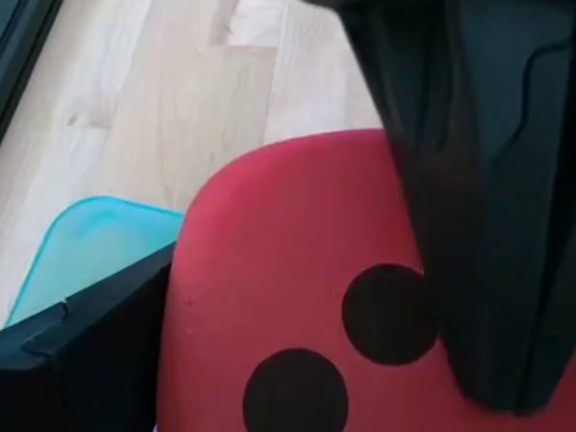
Operator: how far sideways is the red die located at [294, 256] from the tool tip
A rough figure will do. Write numbers in words.
Robot: Left: sixteen millimetres
Operator: Does the teal tray located at [88, 249] lie on the left-hand or right-hand side of the gripper?
Robot: Left
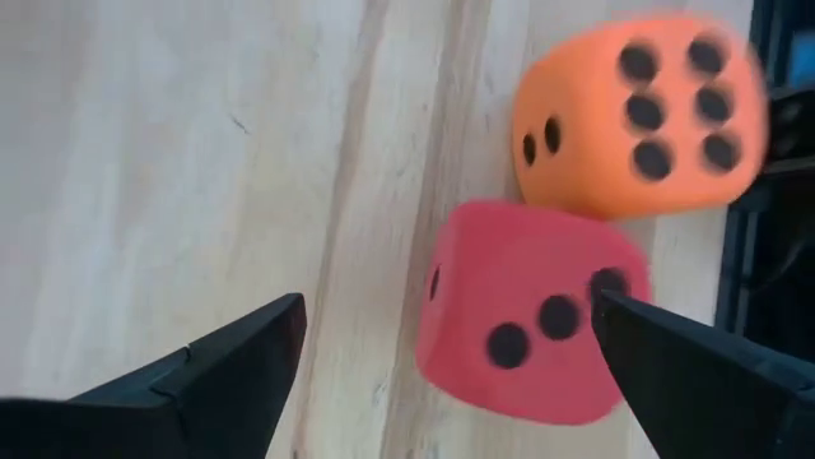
Operator: how far sideways is the orange die located at [637, 116] from the tool tip
A rough figure will do. Write numbers in words.
Robot: Right: seventy-nine millimetres
Operator: Does the red die located at [529, 313] lie on the left-hand or right-hand side of the gripper?
Robot: Right
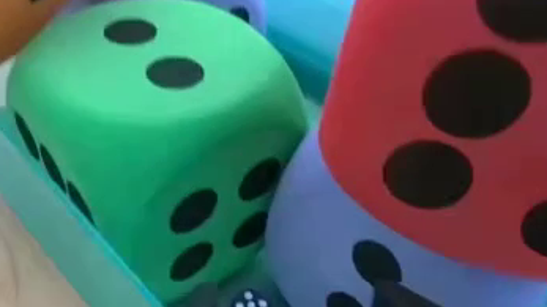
Operator: how far sideways is the light purple die located at [346, 270] from the tool tip
A rough figure will do. Write numbers in words.
Robot: Right: twenty millimetres
Operator: Does the green die located at [158, 128] lie on the left-hand or right-hand side of the gripper?
Robot: Left
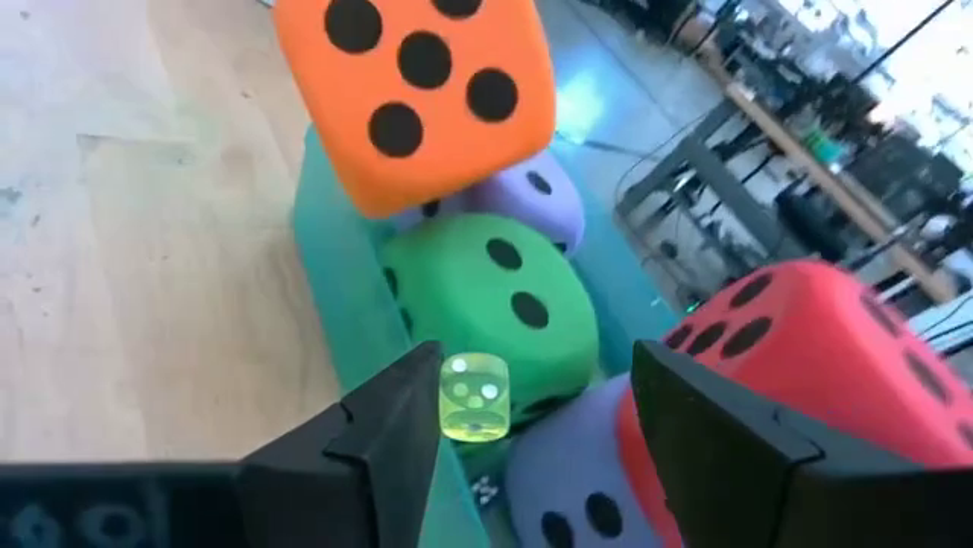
Operator: how far sideways is the red die located at [791, 382] from the tool tip
A rough figure will do. Write numbers in words.
Robot: Right: sixty-five millimetres
Operator: Does the small translucent yellow-green die located at [475, 399] lie on the left-hand or right-hand side of the gripper?
Robot: Left
